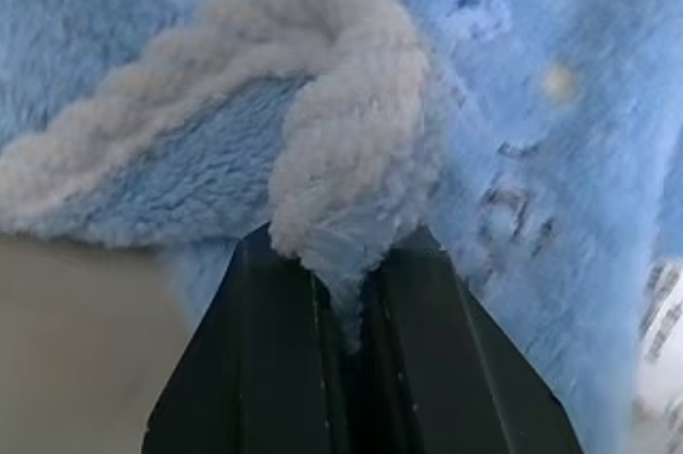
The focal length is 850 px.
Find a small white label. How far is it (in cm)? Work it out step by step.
Pixel: (669, 382)
Opposite edges: (668, 260), (668, 418)
Size in the image = 418 - 260 = 158 px
Real size ≈ 2.2 cm
Distance from the camera = focal length · real size / size in the image = 850 · 2.2 / 158 = 11.8 cm
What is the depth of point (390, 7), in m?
0.081
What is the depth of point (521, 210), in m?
0.111
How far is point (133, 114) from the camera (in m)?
0.095
